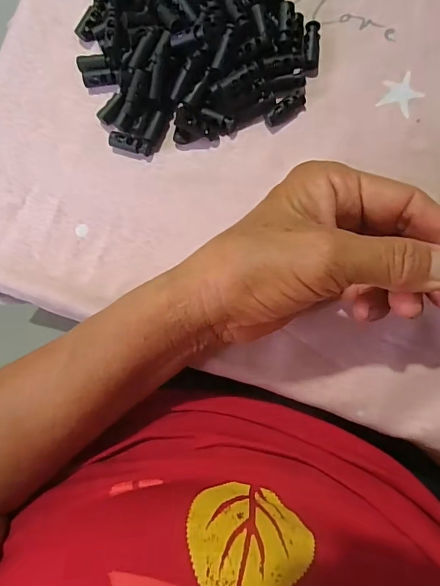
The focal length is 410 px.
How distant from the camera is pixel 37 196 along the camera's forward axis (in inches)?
10.00

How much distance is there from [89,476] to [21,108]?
0.738ft

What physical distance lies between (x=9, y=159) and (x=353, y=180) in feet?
0.674

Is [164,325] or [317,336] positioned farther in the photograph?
[317,336]

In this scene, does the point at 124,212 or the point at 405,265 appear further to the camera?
the point at 124,212

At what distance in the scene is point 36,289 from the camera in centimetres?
25.0

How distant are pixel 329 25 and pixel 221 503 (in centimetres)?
26.3

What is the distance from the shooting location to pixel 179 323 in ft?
0.620

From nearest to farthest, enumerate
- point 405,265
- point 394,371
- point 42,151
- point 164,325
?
point 405,265 < point 164,325 < point 394,371 < point 42,151

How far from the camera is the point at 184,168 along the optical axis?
0.811ft

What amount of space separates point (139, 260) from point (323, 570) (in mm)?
177

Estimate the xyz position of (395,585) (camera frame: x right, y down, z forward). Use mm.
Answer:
(72, 120, 169)

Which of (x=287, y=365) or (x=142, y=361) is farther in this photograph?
(x=287, y=365)

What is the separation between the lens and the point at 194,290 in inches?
7.11

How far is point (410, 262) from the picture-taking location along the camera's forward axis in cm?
16.7

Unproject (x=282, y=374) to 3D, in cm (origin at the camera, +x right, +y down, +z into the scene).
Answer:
(3.6, 4.7, 23.6)

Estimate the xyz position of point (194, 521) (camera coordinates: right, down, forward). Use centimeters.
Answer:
(-1.0, 8.8, 15.9)

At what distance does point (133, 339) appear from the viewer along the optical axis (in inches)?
7.74

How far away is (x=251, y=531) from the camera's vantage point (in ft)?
0.527

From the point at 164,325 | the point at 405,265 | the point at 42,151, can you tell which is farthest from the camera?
the point at 42,151

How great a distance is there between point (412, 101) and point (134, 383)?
22.2cm

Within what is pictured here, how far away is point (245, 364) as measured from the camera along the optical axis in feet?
0.783
